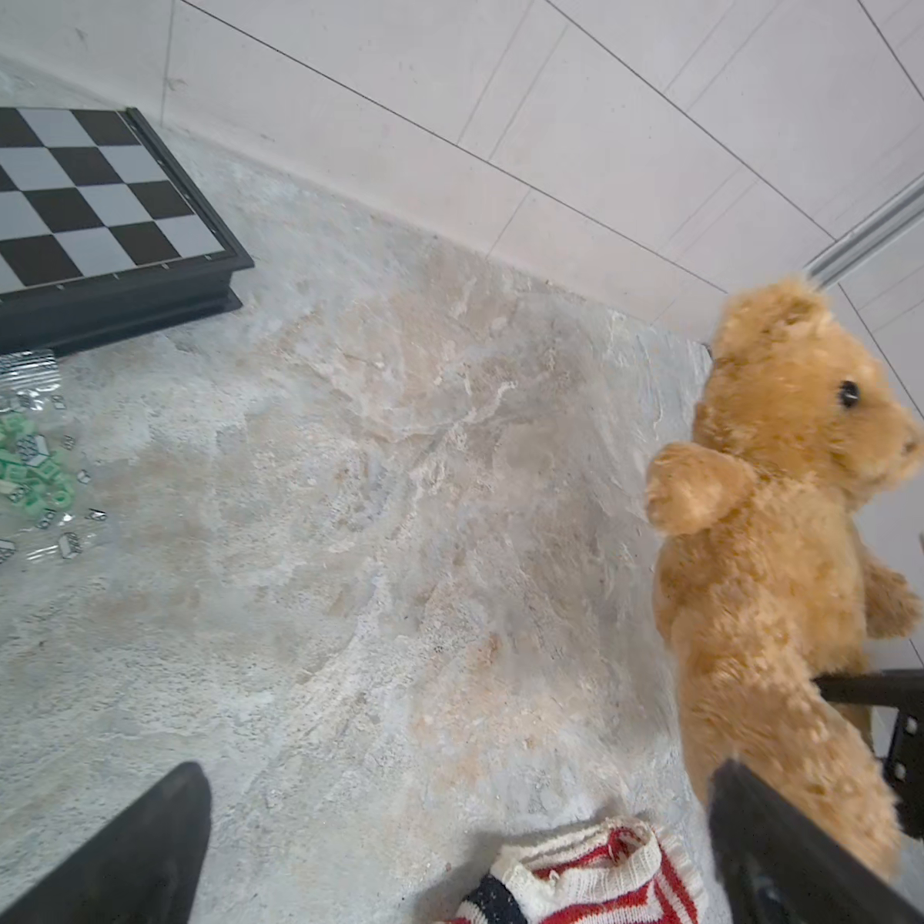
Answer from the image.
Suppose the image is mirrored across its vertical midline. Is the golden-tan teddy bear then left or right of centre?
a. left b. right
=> a
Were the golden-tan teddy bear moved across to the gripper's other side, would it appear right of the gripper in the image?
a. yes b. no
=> b
